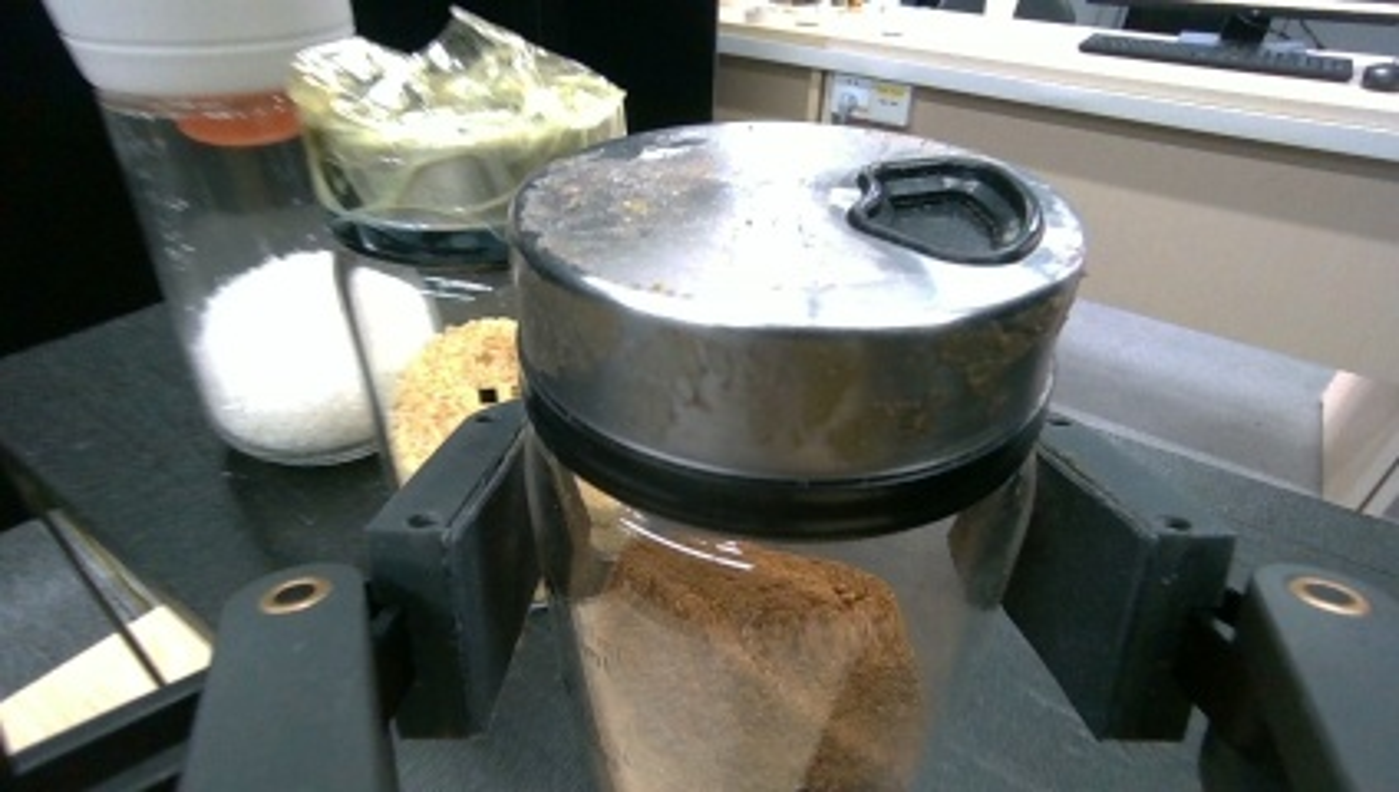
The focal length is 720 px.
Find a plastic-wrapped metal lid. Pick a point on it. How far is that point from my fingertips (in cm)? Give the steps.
Where the fingertips would meet: at (755, 438), depth ≈ 11.2 cm
Plastic-wrapped metal lid: at (800, 282), depth ≈ 4.5 cm
Ahead = object depth - fingertip depth = 4.5 - 11.2 = -6.7 cm
Right of the fingertips ≈ -0.2 cm
Down from the fingertips ≈ -1.4 cm
Total distance = √(ahead² + right² + down²) = √((-6.7)² + (-0.2)² + (-1.4)²) = 6.8 cm
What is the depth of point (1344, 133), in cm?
108.0
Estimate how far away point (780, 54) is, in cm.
156.0
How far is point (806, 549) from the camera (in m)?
0.051
